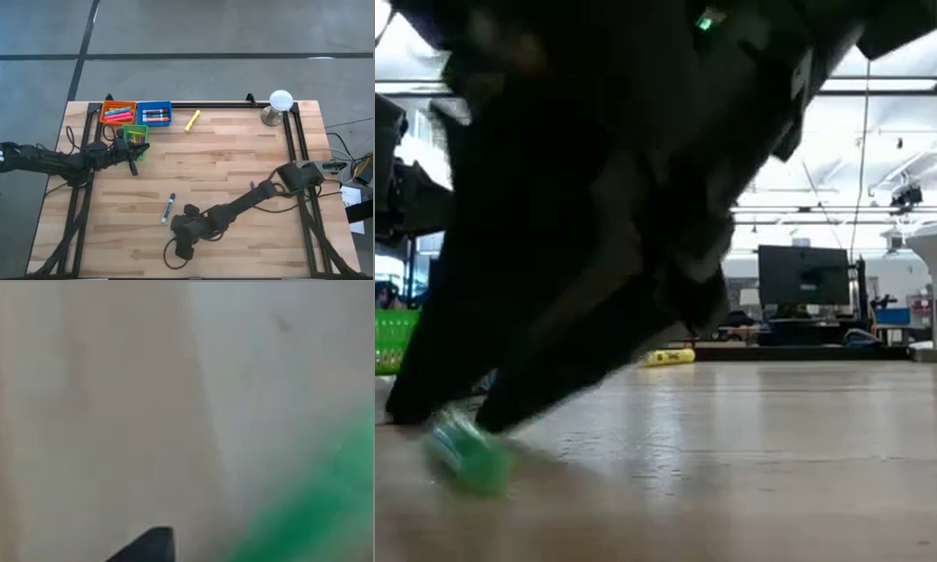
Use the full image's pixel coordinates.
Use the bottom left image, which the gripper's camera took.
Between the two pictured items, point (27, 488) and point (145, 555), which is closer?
point (145, 555)

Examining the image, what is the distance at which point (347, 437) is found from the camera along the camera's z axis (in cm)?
11.2

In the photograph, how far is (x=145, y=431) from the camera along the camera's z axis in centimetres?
12.4

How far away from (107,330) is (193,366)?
0.02 metres

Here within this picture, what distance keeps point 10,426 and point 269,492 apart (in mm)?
57

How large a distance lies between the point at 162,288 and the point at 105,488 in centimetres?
4.3

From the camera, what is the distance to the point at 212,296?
0.13 m

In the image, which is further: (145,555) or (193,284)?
(193,284)

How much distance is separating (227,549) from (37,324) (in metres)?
0.07

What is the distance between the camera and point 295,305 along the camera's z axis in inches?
4.81

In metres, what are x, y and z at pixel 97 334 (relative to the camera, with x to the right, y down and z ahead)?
(-0.018, -0.018, 0.134)

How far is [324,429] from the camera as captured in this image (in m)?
0.11

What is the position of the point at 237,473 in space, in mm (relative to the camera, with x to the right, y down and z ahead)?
(10, 10, 116)

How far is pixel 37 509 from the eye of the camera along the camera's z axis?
0.414 ft

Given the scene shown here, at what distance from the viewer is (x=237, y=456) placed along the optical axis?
0.12 meters

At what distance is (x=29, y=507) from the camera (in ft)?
0.42

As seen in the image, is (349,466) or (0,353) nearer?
(349,466)
